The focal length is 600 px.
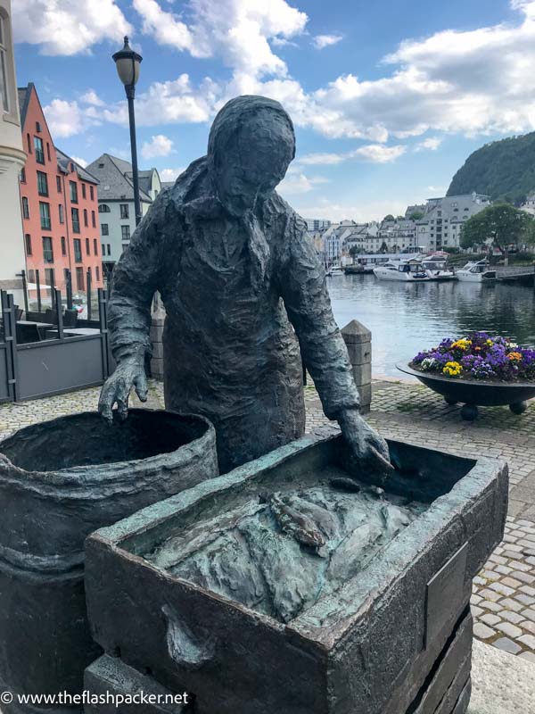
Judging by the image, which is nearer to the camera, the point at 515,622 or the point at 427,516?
the point at 427,516

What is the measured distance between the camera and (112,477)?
1814mm

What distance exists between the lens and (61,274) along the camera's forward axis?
38844mm

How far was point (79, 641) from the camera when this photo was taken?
1.84 metres

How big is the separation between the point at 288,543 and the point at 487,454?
5.27 metres

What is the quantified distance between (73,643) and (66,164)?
137 feet

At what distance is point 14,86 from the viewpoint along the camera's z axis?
19.0 meters

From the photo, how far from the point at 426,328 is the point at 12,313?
17.5 metres

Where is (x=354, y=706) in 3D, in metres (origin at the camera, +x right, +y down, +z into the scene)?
(0.20, 0.79, 1.35)

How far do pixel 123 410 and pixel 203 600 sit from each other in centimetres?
91

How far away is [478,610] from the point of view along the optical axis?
362cm

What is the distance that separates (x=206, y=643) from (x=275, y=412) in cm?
121

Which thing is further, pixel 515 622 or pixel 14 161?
pixel 14 161

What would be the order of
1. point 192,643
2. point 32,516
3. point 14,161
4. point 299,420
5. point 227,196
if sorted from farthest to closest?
point 14,161 > point 299,420 > point 227,196 > point 32,516 > point 192,643

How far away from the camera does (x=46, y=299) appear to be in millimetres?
21609

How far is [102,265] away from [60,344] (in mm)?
41168

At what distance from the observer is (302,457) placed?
2.36 m

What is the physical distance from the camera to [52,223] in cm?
3688

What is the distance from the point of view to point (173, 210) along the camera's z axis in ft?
7.59

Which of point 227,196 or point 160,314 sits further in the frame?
point 160,314

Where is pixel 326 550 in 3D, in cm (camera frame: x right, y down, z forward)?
(18, 58, 180)

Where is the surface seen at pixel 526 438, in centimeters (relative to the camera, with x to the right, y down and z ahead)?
(311, 98, 717)

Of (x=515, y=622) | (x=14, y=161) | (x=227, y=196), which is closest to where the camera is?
(x=227, y=196)
